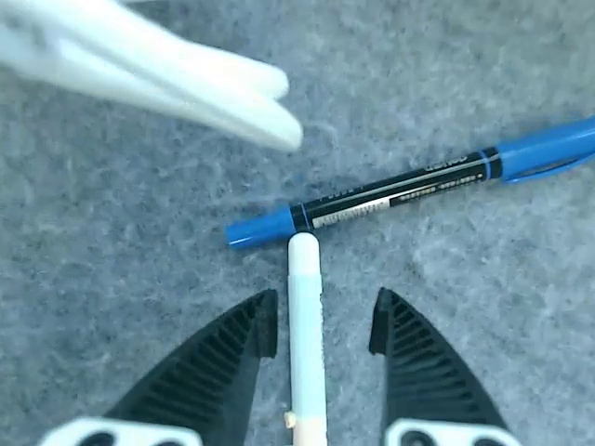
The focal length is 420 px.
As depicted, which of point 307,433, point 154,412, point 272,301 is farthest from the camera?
point 307,433

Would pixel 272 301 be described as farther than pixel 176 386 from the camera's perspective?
Yes

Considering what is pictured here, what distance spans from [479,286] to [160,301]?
0.119 meters

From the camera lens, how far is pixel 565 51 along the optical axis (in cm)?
16.1

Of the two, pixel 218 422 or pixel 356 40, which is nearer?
pixel 218 422

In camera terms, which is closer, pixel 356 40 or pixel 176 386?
pixel 176 386

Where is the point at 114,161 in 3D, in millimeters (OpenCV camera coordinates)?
(-75, -24, 163)

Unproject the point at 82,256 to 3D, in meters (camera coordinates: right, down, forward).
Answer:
(-0.087, 0.013, 0.162)

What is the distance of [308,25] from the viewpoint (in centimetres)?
16.5

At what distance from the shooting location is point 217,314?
0.515 ft

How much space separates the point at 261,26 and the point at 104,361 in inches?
5.61

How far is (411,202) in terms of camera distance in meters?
0.158

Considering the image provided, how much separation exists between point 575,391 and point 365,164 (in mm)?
112

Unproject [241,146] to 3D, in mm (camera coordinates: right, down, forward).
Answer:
(-26, -30, 161)

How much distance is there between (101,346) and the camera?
6.26 inches

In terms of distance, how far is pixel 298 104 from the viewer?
162 mm

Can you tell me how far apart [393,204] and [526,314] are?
0.063 m

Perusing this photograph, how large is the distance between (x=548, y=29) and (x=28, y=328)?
0.759 ft

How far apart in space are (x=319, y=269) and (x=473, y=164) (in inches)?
2.61

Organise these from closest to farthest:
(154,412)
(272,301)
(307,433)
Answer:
(154,412)
(272,301)
(307,433)

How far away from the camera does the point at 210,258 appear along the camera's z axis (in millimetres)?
158

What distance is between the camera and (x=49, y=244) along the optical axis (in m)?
0.163

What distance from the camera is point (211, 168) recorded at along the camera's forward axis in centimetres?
16.1
